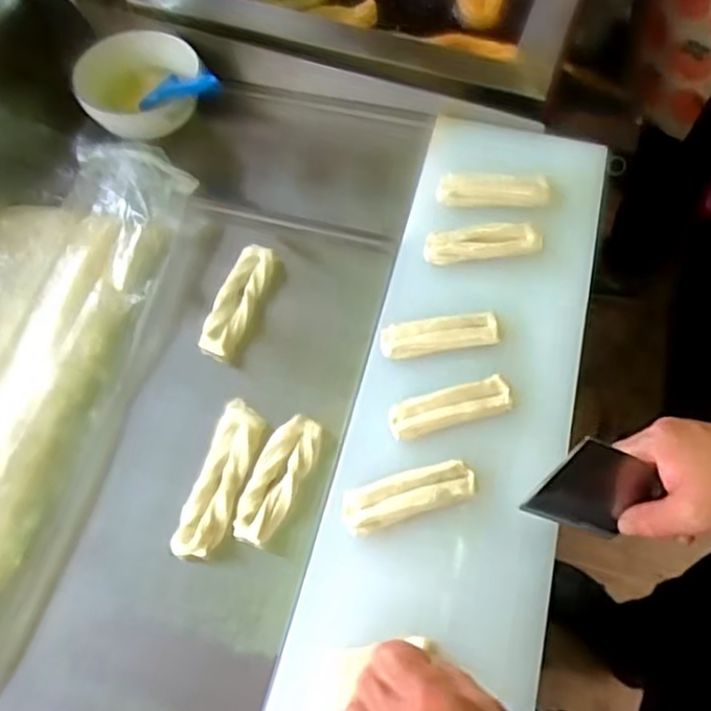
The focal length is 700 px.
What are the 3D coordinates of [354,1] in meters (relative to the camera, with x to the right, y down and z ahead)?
(-0.001, -0.554, 1.104)

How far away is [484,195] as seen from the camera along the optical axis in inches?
28.04

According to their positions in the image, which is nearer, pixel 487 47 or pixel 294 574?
pixel 294 574

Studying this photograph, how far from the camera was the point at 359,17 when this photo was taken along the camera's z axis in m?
1.05

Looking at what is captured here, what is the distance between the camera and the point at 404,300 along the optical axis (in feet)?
2.16

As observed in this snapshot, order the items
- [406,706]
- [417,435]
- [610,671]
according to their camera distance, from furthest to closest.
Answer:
1. [610,671]
2. [417,435]
3. [406,706]

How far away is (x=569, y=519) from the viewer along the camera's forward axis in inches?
19.54

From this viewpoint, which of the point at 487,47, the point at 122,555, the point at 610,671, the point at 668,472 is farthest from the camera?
the point at 610,671

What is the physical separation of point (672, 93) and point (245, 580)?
112.3cm

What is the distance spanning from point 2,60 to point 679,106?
3.533 feet

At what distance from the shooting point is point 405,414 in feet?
2.04

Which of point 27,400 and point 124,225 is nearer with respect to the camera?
point 27,400

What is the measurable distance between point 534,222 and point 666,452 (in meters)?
0.33

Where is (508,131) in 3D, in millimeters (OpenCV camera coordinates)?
(167, -244, 768)

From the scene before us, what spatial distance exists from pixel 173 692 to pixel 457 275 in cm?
43.6

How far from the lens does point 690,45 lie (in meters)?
1.14

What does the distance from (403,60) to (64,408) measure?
1.888 feet

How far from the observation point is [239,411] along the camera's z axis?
23.95 inches

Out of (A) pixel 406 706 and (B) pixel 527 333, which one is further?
(B) pixel 527 333

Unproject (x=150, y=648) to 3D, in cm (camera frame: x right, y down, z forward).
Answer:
(-15.9, 22.7, 54.6)

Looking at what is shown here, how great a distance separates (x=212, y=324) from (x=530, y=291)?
30.4 centimetres

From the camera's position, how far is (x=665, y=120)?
4.265 feet

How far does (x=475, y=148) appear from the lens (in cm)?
75.4
